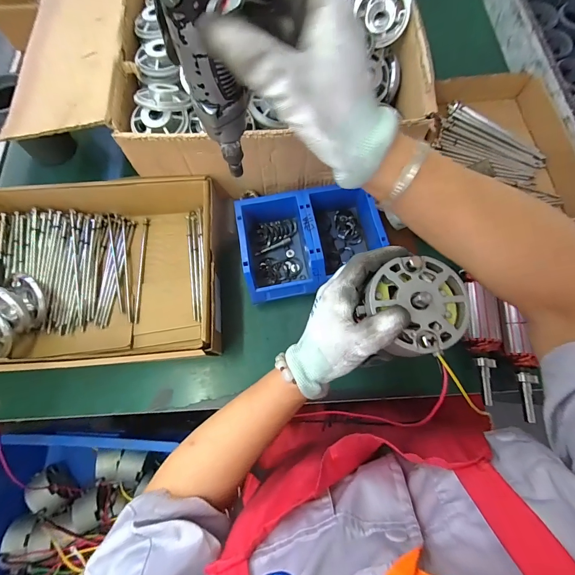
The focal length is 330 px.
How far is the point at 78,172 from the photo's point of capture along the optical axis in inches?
24.95

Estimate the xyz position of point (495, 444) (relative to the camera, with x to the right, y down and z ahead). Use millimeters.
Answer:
(161, 120, 268)

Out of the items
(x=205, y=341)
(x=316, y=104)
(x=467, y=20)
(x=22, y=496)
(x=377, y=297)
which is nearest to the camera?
(x=316, y=104)

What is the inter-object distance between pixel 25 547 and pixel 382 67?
0.999 meters

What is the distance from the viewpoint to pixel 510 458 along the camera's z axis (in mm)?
247

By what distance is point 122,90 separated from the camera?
0.444 metres

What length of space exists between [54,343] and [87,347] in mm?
49

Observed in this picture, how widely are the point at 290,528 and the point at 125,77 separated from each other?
0.566 m

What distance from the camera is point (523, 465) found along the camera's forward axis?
235 millimetres

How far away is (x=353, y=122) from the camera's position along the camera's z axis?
193 millimetres

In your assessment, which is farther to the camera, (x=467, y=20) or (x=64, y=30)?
(x=467, y=20)

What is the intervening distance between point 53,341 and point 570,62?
3.595 ft

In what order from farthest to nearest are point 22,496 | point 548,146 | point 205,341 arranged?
point 22,496 → point 548,146 → point 205,341

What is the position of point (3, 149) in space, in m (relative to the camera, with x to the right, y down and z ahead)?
(-0.554, -0.271, 0.619)

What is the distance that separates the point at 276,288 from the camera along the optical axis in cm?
50.2

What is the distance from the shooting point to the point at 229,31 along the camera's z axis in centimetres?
15.9

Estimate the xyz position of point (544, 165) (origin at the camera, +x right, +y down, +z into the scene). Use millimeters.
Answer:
(452, -218, 570)

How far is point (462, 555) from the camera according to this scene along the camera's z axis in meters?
0.219

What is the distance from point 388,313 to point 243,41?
0.199 meters

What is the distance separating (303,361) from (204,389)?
24.3cm

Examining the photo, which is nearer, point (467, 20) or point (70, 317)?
point (70, 317)

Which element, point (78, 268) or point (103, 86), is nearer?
point (103, 86)

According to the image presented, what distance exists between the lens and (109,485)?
0.640 meters
